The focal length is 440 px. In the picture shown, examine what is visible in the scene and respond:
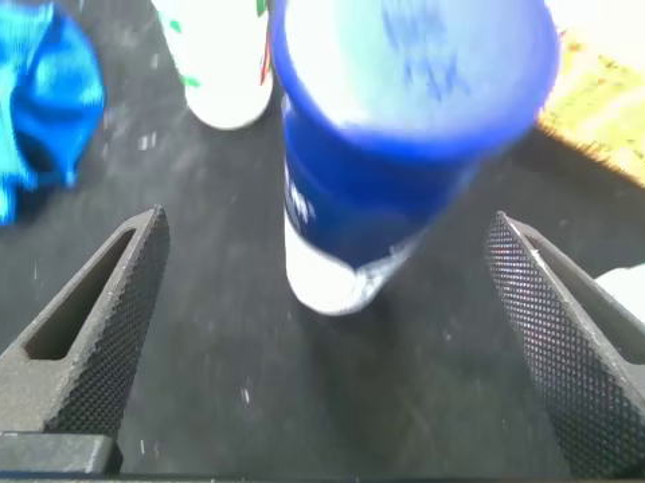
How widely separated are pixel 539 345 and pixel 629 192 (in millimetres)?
211

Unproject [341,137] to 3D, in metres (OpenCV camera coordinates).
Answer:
(0.003, -0.016, 0.069)

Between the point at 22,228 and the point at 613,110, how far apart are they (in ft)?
1.06

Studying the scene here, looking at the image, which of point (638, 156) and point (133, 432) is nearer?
point (133, 432)

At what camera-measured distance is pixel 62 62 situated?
0.25 metres

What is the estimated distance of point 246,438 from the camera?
212 millimetres

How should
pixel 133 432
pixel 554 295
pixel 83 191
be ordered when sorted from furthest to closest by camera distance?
pixel 83 191, pixel 133 432, pixel 554 295

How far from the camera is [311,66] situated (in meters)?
0.07

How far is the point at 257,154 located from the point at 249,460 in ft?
0.54

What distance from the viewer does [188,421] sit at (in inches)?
8.36

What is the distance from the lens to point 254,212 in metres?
0.25

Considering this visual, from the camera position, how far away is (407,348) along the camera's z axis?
22.9cm

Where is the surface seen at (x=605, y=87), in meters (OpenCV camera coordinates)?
(0.140, -0.076, 0.225)

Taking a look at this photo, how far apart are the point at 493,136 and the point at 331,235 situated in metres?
0.05

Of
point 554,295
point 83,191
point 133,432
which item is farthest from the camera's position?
point 83,191

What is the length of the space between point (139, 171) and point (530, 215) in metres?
0.23

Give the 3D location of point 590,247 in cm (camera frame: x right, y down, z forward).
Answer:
(14.8, 0.3, 25.0)

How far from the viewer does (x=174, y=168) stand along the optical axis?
9.89 inches

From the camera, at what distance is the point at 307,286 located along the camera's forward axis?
193mm

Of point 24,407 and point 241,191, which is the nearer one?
point 24,407

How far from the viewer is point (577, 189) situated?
0.853ft

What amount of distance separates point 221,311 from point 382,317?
0.09 m
